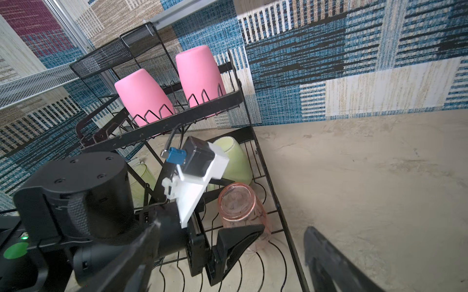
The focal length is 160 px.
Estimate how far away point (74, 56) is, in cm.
64.9
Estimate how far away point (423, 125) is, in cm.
38.2
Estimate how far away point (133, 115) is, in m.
0.305
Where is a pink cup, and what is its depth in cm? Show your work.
Pixel: (142, 94)
Opposite edges: (127, 109), (160, 87)
Size in the image = sqrt((160 - 127)^2 + (109 - 87)^2) = 40 px
True size ≈ 7.0 cm
Depth = focal length * true size / size in the image = 160 * 7.0 / 40 = 28.0 cm
